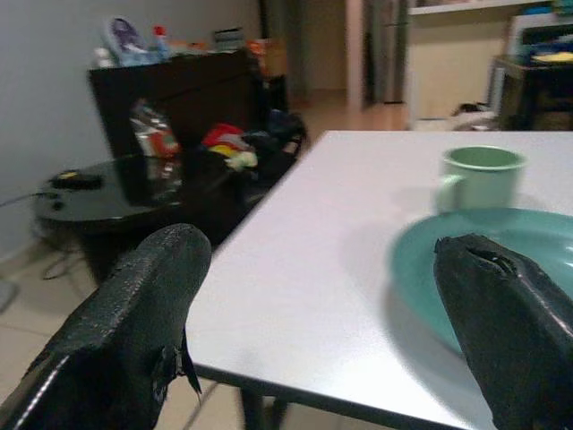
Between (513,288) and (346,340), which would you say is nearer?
(513,288)

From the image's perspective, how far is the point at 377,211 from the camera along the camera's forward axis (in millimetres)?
441

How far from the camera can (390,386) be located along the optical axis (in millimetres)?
233

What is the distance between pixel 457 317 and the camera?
87 mm

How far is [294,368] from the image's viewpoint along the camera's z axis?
0.826 feet

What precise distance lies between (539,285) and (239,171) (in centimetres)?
130.0

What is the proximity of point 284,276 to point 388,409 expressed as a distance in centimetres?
15.3

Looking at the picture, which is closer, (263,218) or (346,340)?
(346,340)

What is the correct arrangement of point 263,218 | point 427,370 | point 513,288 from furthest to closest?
1. point 263,218
2. point 427,370
3. point 513,288

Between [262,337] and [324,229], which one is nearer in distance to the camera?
[262,337]

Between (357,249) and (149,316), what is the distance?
0.32m

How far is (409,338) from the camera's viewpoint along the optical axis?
0.26 m

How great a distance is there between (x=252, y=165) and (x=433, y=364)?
3.673ft

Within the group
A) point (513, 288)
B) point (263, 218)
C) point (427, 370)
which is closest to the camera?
point (513, 288)

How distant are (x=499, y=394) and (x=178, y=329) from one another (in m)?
0.07

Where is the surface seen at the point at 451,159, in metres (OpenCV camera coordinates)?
(0.182, -0.064, 0.409)

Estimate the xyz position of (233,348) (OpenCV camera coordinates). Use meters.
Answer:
(-0.043, 0.100, 0.273)

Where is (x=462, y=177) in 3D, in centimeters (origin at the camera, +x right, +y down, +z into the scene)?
(17.5, -3.8, 36.9)

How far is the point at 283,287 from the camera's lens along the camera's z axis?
32.8 centimetres

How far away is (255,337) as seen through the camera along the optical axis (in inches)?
11.05

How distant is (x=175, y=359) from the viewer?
7.6 cm

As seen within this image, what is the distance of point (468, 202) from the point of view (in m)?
0.37
